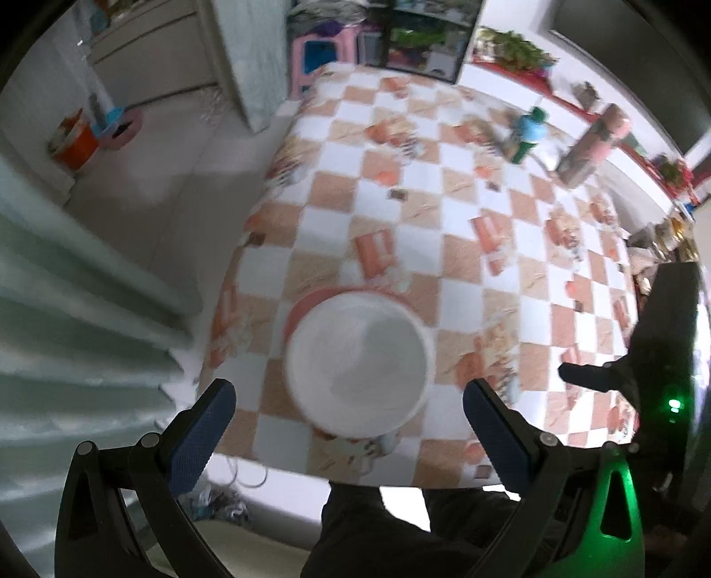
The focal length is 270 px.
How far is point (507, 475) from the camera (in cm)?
6.1
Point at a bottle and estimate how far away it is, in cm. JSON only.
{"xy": [529, 131], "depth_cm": 31.0}
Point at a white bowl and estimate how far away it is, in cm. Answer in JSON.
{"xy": [359, 364], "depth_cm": 28.0}
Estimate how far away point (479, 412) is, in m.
0.09
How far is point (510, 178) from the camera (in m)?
0.37
